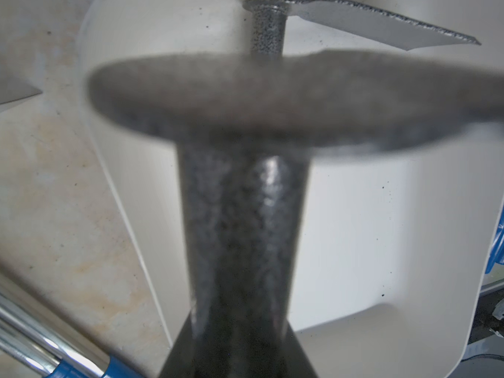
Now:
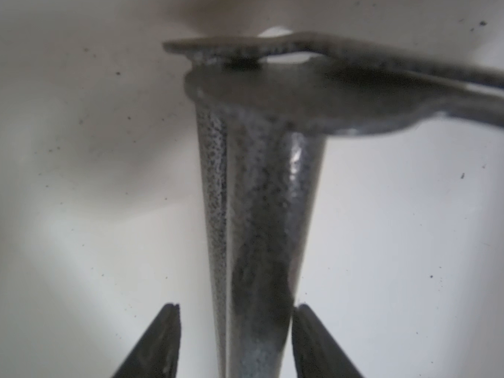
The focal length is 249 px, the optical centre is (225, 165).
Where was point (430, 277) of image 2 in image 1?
[380, 183]
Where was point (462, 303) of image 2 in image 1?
[403, 211]
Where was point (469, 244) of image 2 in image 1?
[401, 158]
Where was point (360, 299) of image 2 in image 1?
[335, 198]
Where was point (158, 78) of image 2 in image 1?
[225, 27]
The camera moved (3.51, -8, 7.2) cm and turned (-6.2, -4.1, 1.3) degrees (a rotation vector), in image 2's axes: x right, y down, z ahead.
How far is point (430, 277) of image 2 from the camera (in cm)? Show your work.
Same point in image 1: (380, 183)
Lens distortion: small, but non-square pixels can throw off triangulation
Depth by eye ~ 16.1 cm
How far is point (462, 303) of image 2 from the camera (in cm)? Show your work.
Same point in image 1: (403, 211)
Lens distortion: small, but non-square pixels can throw off triangulation
Depth by eye ~ 17.9 cm
